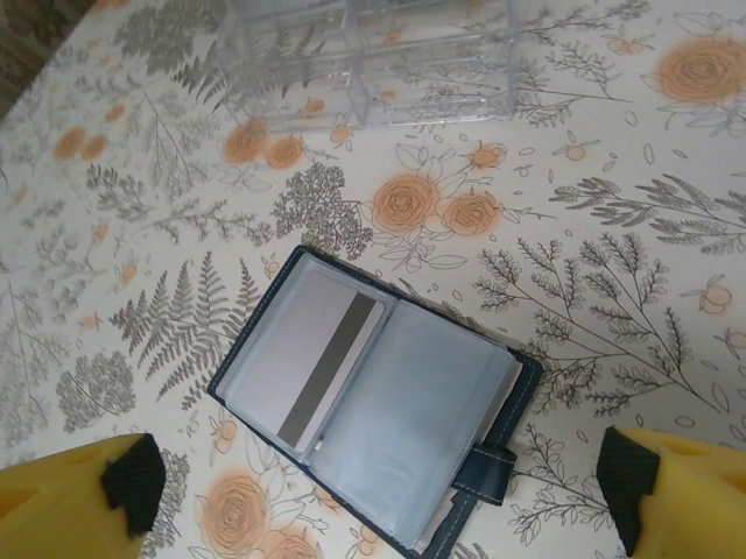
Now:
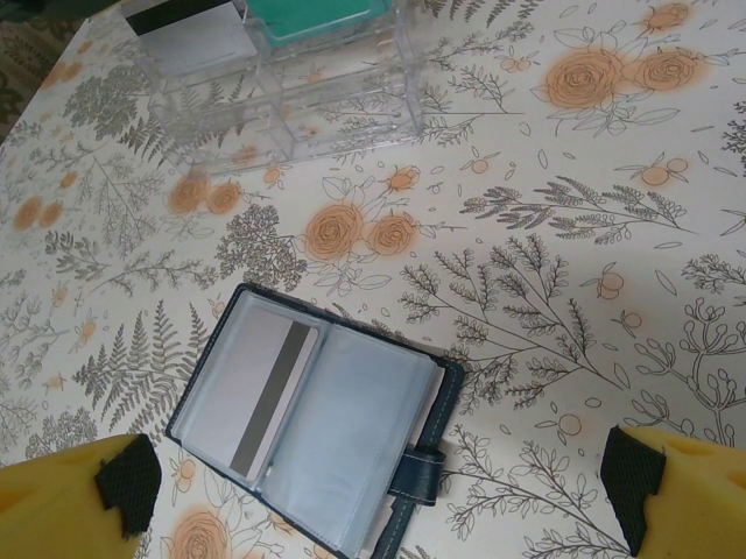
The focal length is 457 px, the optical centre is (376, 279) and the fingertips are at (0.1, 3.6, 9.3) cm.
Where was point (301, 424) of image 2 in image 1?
[357, 401]
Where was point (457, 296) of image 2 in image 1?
[539, 288]
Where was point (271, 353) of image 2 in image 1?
[330, 322]
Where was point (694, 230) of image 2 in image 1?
out of view
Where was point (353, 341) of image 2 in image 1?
[422, 321]
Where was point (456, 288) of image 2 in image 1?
[539, 280]
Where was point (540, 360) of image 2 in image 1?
[627, 368]
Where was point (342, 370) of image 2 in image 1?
[408, 350]
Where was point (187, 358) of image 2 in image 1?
[234, 315]
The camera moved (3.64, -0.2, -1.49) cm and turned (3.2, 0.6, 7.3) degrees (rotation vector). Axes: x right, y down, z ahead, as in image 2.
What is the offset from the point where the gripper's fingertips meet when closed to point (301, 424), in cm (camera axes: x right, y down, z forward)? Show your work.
Match in image 1: (357, 401)
Lens distortion: small
Corrected for the turn = (357, 401) rotated by (-3.2, -0.6, -7.3) degrees = (369, 431)
Shift in x = 369 - 301 = 68 px
Pixels from centre = 369 - 376 = -7 px
Depth = (focal length * move right - pixels from centre * move ahead) / shift = (457 * 3.64 - (-7) * (-1.49)) / 68 = (1663.48 - 10.43) / 68 = 1653.05 / 68 = 24.3 cm
Right of the camera = (x - centre x) * depth / focal length = (301 - 376) * 24.3 / 457 = -4.0 cm
Down from the camera = (y - centre y) * depth / focal length = (424 - 279) * 24.3 / 457 = 7.7 cm
Offset = (right, down, depth) - fingertips = (-4.0, 7.7, 24.3) - (0.1, 3.6, 9.3) = (-4.1, 4.1, 15.0) cm
Between the fingers? no
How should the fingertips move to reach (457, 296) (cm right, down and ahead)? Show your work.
Match in image 1: (539, 288)
Lens distortion: small
Corrected for the turn = (539, 288) rotated by (-3.2, -0.6, -7.3) degrees = (535, 293)
Shift in x = 535 - 457 = 78 px
Pixels from centre = 535 - 376 = 159 px
Depth = (focal length * move right - pixels from centre * move ahead) / shift = (457 * 3.64 - 159 * (-1.49)) / 78 = (1663.48 - (-236.91)) / 78 = 1900.39 / 78 = 24.4 cm
Right of the camera = (x - centre x) * depth / focal length = (457 - 376) * 24.4 / 457 = 4.3 cm
Down from the camera = (y - centre y) * depth / focal length = (296 - 279) * 24.4 / 457 = 0.9 cm
Offset = (right, down, depth) - fingertips = (4.3, 0.9, 24.4) - (0.1, 3.6, 9.3) = (4.2, -2.7, 15.1) cm
Between the fingers? no
